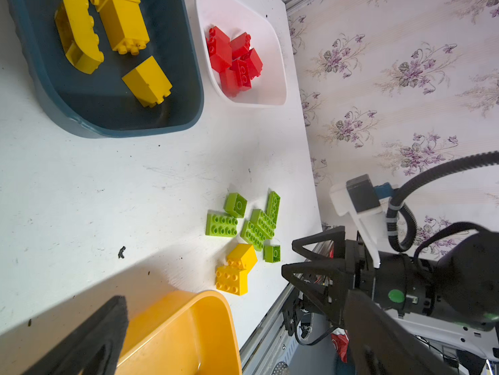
How far does the dark teal-blue plastic tray at (92, 105) lie from the point of view of this shot?
1) 15.8 cm
2) 23.9 cm
Answer:
2)
Robot, how far up or down in your own frame do you need to shift to line up with the white plastic tray at (224, 12)?
1) up 14.8 cm
2) down 14.8 cm
Answer:
1)
wrist cam says up or down from the gripper's centerline for the dark teal-blue plastic tray at (92, 105)?
1) up
2) down
Answer:
1)
In which direction and by how much should the end effector translate sideways to align with the white plastic tray at (224, 12)?
1) left 2.6 cm
2) right 2.6 cm
Answer:
1)
What's the lateral misalignment of the dark teal-blue plastic tray at (92, 105) relative to the jaws?
1) left 15.6 cm
2) right 15.6 cm
Answer:
1)
remaining gripper advance to the white plastic tray at (224, 12)?
1) 65.7 cm
2) 39.3 cm
Answer:
2)
